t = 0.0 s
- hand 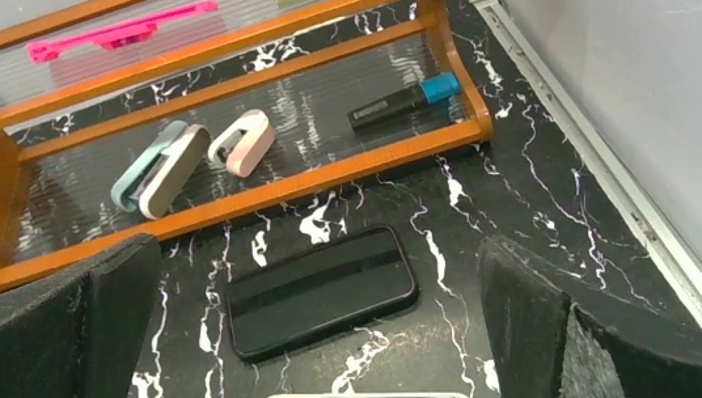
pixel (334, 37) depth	65.8 cm
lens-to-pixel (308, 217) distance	51.0 cm
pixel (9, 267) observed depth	52.1 cm
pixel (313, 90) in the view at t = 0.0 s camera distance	60.2 cm
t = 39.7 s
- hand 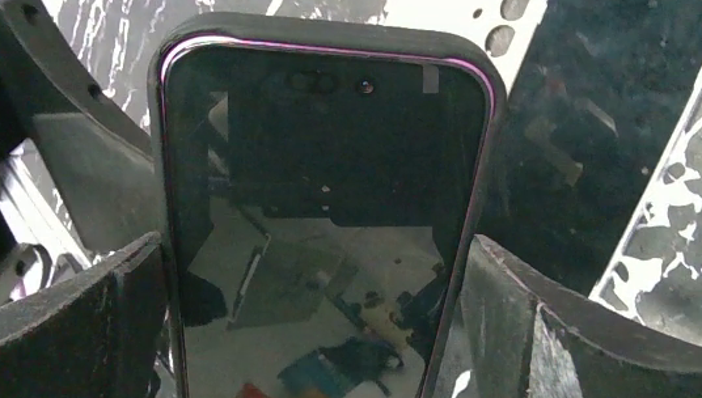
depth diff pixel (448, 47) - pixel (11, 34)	-6.3 cm
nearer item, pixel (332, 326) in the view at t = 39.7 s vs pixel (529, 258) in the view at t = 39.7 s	Pixel (332, 326) in the view at t = 39.7 s
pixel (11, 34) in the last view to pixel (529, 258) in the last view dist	21.4 cm
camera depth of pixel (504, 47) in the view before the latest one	59.2 cm
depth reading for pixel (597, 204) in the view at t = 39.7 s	23.0 cm
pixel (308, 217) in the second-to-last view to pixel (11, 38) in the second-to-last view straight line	31.8 cm
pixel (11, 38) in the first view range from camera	50.7 cm
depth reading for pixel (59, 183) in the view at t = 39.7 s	20.6 cm
